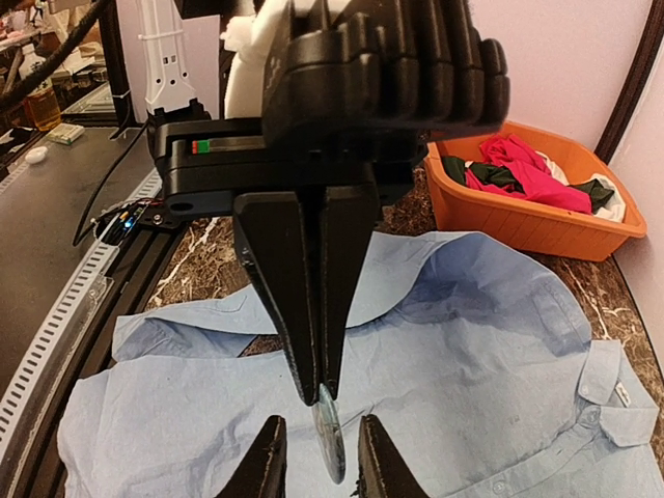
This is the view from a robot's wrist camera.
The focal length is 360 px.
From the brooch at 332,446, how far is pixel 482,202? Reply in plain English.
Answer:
35.1 centimetres
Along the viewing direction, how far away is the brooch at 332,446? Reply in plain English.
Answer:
Looks like 11.7 centimetres.
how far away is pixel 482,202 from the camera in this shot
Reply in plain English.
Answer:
Pixel 482,202 sits about 38.7 centimetres away.
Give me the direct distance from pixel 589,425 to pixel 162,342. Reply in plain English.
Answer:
It's about 46.6 centimetres.
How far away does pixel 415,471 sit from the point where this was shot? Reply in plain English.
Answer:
Looks like 26.5 centimetres.
